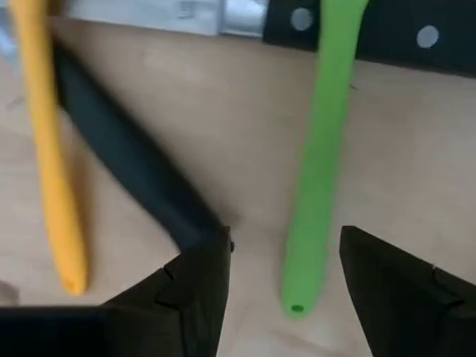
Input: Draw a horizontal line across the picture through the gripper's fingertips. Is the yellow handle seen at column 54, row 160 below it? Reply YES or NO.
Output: NO
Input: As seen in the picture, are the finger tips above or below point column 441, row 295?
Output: above
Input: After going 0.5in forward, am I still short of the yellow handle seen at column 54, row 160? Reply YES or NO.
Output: YES
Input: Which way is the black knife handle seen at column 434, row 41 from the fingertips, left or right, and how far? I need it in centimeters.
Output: right by 4.4cm
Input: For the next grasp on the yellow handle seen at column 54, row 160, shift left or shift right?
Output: left
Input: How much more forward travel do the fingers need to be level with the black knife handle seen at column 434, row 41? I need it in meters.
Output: 0.011m
